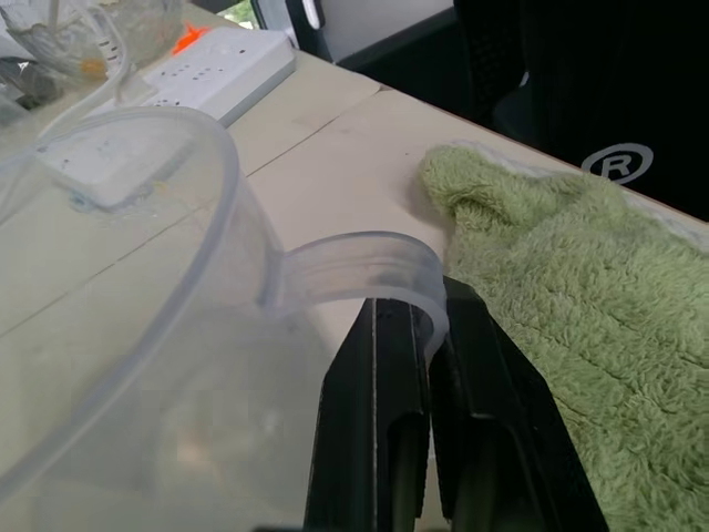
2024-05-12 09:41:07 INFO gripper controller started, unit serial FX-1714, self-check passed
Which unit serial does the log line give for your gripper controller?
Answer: The log line gives the unit serial as FX-1714.
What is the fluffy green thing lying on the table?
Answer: A towel
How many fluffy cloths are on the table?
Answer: One
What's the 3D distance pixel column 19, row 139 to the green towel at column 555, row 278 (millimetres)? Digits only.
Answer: 438
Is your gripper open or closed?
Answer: Closed on a handle
